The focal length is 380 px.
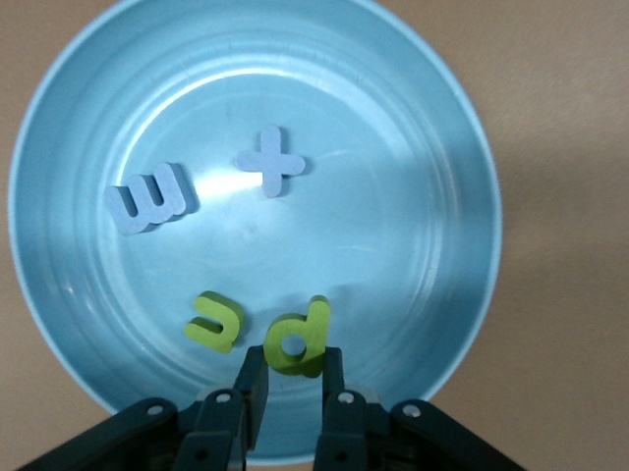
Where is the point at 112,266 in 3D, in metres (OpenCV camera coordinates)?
(-0.097, 0.013, 0.179)

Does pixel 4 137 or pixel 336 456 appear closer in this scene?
pixel 336 456

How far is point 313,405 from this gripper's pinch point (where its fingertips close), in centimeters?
2.1

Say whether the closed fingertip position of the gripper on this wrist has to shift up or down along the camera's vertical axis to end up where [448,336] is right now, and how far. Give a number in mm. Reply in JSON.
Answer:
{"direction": "up", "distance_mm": 23}

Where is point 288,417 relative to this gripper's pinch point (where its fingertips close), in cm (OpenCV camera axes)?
(-0.3, 2.1, 1.3)

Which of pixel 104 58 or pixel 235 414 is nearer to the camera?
pixel 235 414

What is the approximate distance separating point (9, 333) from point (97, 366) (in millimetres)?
66

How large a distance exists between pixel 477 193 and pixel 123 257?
0.158 meters

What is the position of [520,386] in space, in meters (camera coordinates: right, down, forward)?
(0.097, 0.070, 0.180)

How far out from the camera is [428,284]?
164mm

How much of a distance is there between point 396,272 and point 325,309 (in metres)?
0.040

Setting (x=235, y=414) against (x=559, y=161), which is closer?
(x=235, y=414)

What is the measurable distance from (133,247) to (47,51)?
0.323ft

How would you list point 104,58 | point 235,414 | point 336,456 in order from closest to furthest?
1. point 336,456
2. point 235,414
3. point 104,58

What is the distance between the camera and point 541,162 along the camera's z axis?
165mm

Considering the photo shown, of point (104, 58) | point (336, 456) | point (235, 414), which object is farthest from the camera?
point (104, 58)

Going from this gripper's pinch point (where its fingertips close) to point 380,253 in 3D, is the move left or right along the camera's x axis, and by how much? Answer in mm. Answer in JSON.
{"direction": "right", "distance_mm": 38}

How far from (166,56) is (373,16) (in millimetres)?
88

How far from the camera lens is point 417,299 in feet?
0.546

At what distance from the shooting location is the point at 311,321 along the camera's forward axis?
14.8 centimetres

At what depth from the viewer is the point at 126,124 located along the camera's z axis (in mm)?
168

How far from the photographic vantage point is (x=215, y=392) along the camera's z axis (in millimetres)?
121

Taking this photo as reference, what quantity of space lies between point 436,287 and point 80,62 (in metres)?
0.171

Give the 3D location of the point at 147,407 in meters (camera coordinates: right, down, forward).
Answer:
(-0.049, 0.049, 0.109)

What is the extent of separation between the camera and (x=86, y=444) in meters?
0.095

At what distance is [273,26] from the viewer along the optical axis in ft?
0.501

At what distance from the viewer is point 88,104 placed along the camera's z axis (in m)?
0.161
